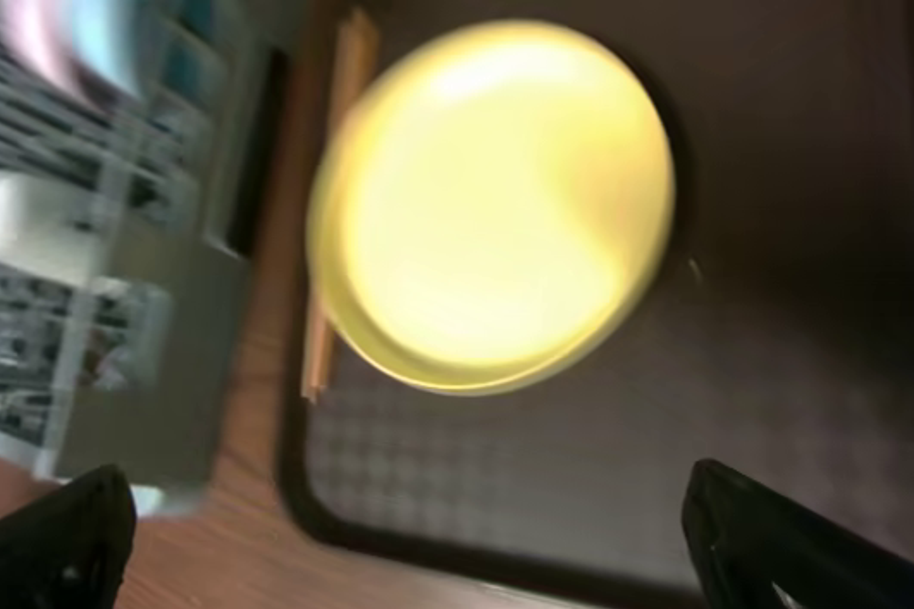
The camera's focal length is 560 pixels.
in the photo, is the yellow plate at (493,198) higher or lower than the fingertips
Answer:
In the photo, the yellow plate at (493,198) appears higher than the fingertips.
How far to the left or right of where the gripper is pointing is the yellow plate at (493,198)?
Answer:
Close to 4.9 centimeters right.
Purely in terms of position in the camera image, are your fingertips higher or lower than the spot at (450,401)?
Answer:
The fingertips are lower in the camera image.
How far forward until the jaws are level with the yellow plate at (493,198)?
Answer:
21.9 centimeters in the pointing direction.
